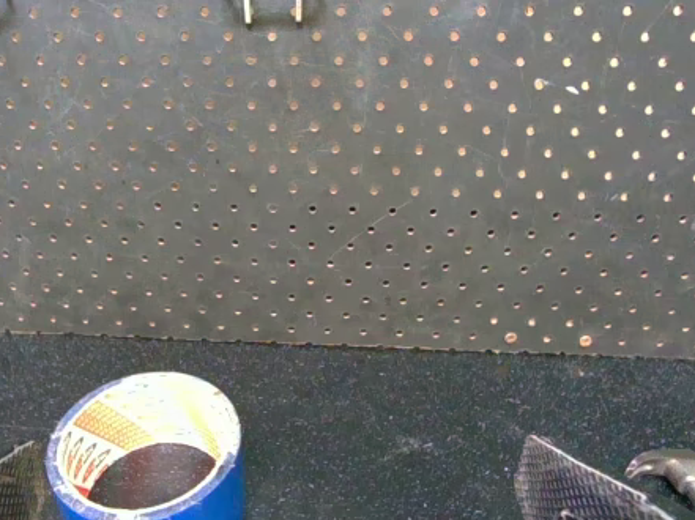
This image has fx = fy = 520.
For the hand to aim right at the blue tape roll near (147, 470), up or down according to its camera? down
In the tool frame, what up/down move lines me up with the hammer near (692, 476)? 135 mm down
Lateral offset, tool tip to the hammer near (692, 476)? 208 mm to the right
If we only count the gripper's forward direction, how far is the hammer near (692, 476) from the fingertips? 116 mm
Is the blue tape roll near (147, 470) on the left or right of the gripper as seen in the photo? left
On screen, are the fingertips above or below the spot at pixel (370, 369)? below
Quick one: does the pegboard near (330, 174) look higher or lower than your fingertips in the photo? higher
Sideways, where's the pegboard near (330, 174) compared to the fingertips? 26 mm to the right
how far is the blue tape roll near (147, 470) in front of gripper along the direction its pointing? 129 mm
